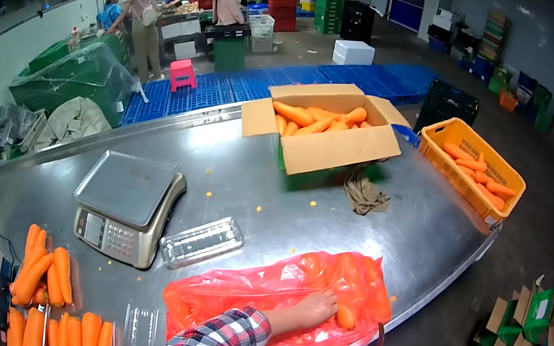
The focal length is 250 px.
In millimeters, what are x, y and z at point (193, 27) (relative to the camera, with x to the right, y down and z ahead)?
(-1362, -2293, 3347)

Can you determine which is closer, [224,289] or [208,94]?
[224,289]

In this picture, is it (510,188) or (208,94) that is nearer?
(510,188)

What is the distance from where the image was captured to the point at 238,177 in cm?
89.5

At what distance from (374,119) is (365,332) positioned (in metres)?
0.841

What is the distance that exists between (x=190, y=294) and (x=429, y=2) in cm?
781.9

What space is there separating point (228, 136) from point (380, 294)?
2.815 feet

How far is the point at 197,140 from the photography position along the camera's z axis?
1.041 metres

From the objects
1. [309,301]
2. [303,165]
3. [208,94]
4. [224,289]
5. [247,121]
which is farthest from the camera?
[208,94]

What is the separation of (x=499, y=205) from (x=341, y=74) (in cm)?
280.4

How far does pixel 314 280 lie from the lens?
23.07 inches

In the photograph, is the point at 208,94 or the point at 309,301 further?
the point at 208,94

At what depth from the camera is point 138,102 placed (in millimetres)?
2334

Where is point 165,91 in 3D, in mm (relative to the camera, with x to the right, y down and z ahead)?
(-1283, -914, 2562)

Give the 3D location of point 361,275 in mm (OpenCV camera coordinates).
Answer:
(218, 273, 594)

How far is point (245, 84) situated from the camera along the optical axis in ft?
8.896

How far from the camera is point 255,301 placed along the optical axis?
54.9cm

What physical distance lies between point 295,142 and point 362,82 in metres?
2.615

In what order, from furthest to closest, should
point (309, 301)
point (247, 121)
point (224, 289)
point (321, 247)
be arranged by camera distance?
point (247, 121) → point (321, 247) → point (224, 289) → point (309, 301)

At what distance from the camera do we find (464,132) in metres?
1.104

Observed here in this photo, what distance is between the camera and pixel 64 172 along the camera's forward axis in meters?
0.827

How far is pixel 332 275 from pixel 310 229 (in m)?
0.187

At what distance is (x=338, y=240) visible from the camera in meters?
0.721
